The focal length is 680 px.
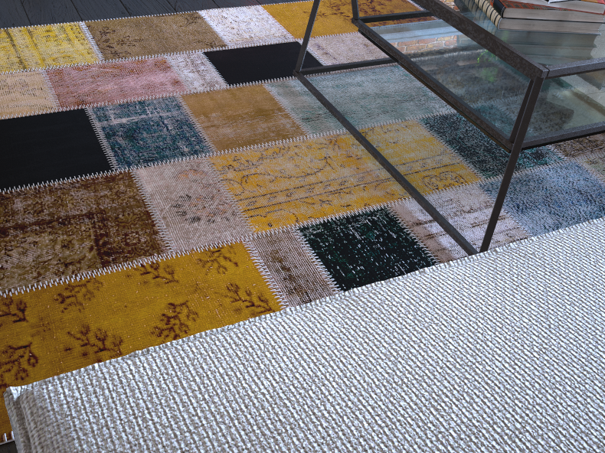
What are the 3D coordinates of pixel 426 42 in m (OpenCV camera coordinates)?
(0.31, -0.46, 1.71)

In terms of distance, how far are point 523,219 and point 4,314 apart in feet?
3.43

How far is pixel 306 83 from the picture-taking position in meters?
1.82

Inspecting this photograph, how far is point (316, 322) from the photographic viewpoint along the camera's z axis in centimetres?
71

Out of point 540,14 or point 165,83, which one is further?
point 165,83

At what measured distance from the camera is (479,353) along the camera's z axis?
66 centimetres

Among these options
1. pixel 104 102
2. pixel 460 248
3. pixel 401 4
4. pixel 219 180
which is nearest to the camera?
pixel 460 248

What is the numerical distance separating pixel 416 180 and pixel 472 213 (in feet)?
0.51

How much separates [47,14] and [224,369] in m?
1.80

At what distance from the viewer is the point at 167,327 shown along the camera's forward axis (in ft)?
3.74

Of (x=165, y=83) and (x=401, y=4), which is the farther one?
(x=401, y=4)

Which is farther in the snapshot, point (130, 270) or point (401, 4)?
point (401, 4)

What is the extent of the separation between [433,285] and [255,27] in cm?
157

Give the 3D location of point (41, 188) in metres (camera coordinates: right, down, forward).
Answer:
(-0.54, -0.08, 1.40)

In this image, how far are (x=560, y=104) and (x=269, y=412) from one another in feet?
3.86

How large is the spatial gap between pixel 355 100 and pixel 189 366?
1296 mm

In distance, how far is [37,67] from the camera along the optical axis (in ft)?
5.92

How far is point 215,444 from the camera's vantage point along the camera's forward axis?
571 millimetres

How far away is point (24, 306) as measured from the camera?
1.15 m

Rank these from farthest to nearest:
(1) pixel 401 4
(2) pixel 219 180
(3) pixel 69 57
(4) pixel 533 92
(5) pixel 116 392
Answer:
(1) pixel 401 4 > (3) pixel 69 57 > (2) pixel 219 180 > (4) pixel 533 92 > (5) pixel 116 392

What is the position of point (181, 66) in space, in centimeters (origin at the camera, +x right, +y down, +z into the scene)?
(-34, -44, 189)

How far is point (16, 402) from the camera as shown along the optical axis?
0.62m

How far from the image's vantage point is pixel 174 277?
1235 mm
